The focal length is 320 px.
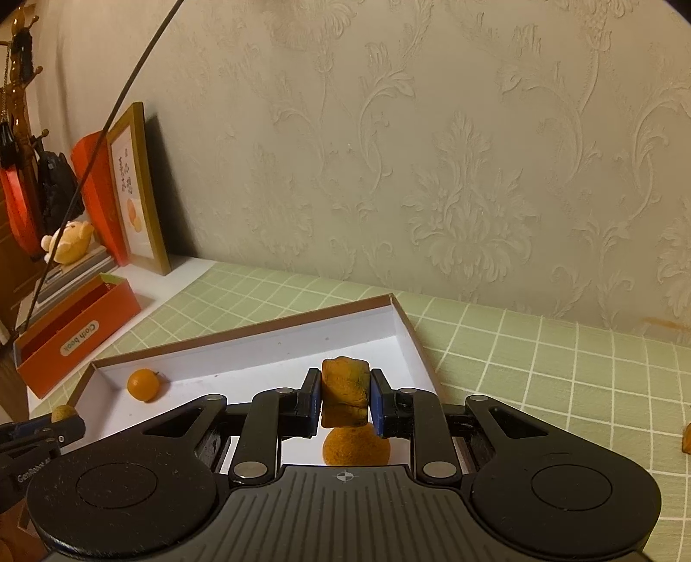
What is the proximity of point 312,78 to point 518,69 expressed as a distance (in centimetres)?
20.2

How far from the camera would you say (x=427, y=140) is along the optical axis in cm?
25.7

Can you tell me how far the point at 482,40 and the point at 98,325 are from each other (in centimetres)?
56.1

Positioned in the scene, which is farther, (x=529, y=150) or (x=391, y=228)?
(x=391, y=228)

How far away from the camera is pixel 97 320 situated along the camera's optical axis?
14.54 inches

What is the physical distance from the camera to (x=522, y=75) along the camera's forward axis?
0.178 metres

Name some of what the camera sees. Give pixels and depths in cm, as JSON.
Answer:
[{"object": "squashed orange fruit", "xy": [346, 389], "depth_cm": 11.9}]

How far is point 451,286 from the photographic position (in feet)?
1.061

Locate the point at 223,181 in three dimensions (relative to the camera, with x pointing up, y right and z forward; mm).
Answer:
(173, -179, 439)

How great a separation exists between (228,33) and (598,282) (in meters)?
0.496

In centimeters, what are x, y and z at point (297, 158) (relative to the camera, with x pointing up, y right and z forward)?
(16.0, -5.3, 34.7)

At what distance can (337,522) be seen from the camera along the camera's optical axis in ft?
0.145

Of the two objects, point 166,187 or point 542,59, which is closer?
point 542,59

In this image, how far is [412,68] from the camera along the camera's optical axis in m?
0.224

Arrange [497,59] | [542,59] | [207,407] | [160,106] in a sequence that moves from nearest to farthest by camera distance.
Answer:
1. [207,407]
2. [542,59]
3. [497,59]
4. [160,106]

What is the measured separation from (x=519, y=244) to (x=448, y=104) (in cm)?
13.7

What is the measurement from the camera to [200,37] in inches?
12.16

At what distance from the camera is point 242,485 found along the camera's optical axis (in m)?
0.054
